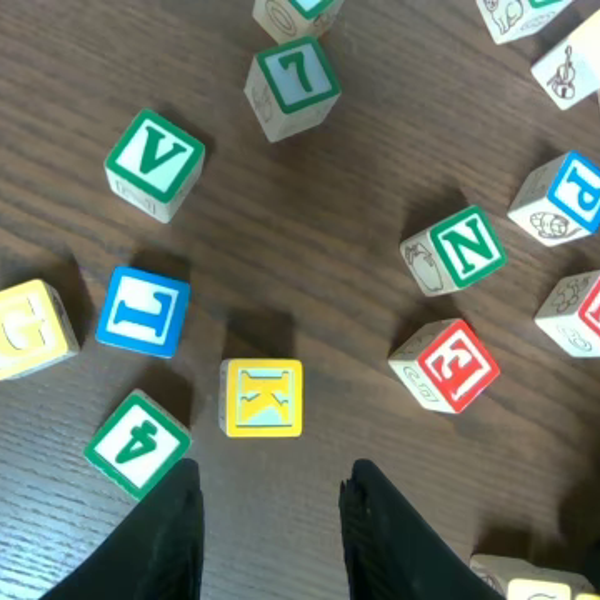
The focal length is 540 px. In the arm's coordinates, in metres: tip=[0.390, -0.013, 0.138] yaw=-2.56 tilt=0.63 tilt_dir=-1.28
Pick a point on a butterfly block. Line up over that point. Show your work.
Butterfly block: at (140, 442)
Where the gripper would land: (196, 424)
Gap right in the picture ≈ -0.023 m
Gap up in the picture ≈ -0.004 m
Picture right, in the arm's axes = (cos(yaw), sin(yaw)) = (cos(-2.56), sin(-2.56)) = (-0.836, -0.549)
Picture up, in the arm's axes = (-sin(yaw), cos(yaw)) = (0.549, -0.836)
Move = gap right · picture right + gap up · picture up = -0.023 · (-0.836, -0.549) + (-0.004) · (0.549, -0.836) = (0.017, 0.016) m
Target = tip + move = (0.390, -0.013) + (0.017, 0.016) = (0.407, 0.003) m
Length of the move = √(0.017² + 0.016²) = 0.023 m
Lined up before the move (within 0.02 m)? 0.023 ≥ 0.02, so no
